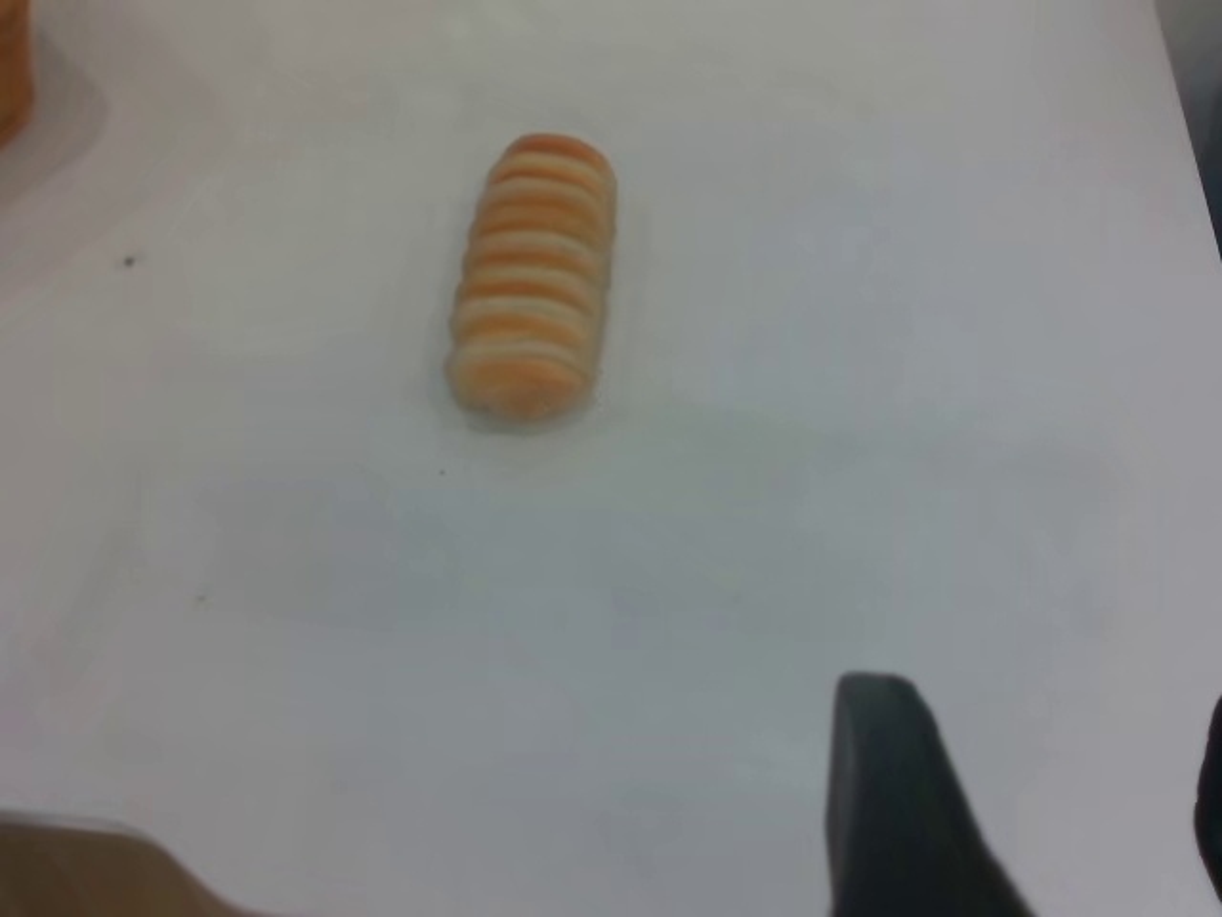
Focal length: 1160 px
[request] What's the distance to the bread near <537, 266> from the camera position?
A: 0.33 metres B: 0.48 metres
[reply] B
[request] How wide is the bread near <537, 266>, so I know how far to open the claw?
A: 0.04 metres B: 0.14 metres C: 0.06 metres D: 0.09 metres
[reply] C
